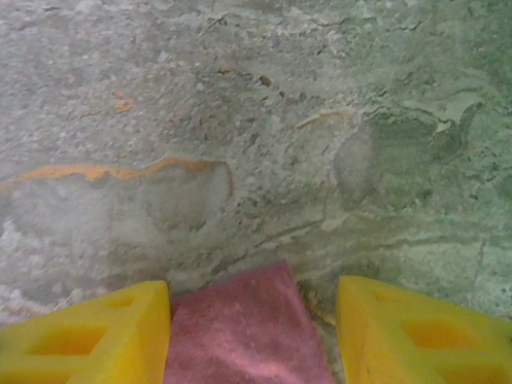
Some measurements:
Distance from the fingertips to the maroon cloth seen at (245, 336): 0.011 meters.
